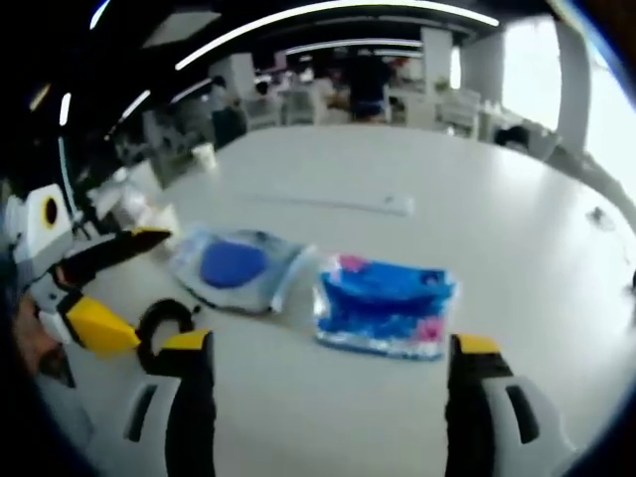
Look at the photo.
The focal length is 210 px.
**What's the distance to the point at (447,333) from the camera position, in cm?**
It's 17.6 centimetres away.

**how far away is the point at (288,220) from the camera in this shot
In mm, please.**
335 millimetres.

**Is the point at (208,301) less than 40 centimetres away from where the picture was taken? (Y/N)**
Y

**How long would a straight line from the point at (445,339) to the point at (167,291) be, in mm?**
approx 370 millimetres

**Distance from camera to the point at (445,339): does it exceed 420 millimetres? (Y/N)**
N

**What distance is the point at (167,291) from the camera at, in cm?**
Close to 24.7 centimetres.

